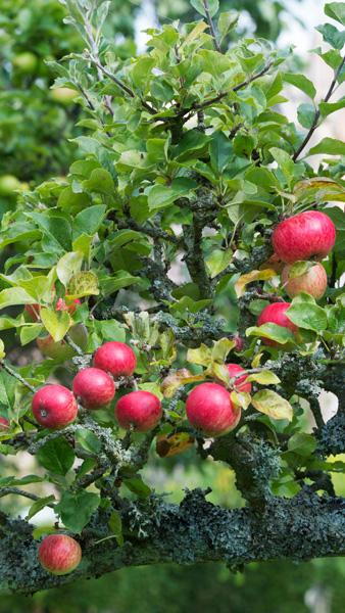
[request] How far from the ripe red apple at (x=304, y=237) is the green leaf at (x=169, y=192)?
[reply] about 17 cm
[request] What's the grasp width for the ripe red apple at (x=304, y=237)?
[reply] about 7 cm
